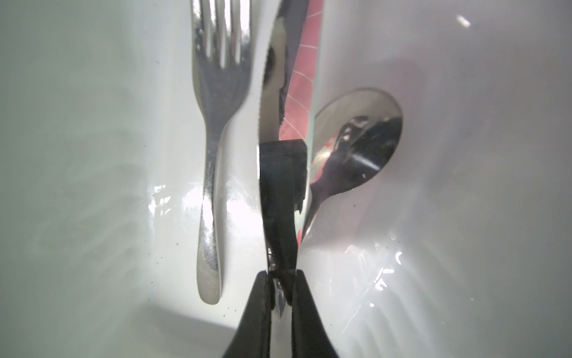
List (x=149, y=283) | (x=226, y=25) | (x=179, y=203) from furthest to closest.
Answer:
(x=149, y=283) → (x=179, y=203) → (x=226, y=25)

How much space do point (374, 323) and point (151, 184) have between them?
14.3cm

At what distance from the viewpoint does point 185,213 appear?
0.349 feet

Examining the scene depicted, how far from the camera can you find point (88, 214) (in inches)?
3.13

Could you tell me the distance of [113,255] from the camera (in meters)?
0.097

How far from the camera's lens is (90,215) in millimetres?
80

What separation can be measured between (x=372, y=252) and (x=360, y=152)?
56 mm

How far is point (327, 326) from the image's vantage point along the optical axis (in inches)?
5.14

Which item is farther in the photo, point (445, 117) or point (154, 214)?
point (154, 214)

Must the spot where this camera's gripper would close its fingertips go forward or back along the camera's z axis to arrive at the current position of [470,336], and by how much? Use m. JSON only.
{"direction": "back", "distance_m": 0.020}

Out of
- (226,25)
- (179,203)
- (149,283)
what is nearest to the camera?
(226,25)

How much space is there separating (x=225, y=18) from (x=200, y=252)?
0.353 ft

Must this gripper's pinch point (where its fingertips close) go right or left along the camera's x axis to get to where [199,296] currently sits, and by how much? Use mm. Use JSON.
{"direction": "left", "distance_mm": 51}

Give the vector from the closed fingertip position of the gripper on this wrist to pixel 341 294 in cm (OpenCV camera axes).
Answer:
(3.7, 1.8, 2.5)

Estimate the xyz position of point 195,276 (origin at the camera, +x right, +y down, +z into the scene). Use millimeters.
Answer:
(-52, 60, 123)

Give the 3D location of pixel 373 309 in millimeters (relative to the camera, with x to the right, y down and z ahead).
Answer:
(54, 76, 117)

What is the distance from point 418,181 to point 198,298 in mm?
142

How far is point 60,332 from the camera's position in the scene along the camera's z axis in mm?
79

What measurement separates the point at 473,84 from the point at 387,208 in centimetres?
5.5

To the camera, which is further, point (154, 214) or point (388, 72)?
point (154, 214)

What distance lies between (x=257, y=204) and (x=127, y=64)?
0.076 metres

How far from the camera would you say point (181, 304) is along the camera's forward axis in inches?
5.24

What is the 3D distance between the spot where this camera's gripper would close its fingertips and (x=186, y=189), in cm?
6.3

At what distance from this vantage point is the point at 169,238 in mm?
113

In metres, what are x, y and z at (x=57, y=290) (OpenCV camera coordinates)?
(-0.083, 0.042, 0.075)

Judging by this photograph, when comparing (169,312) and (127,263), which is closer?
(127,263)

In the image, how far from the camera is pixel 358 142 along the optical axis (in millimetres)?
80
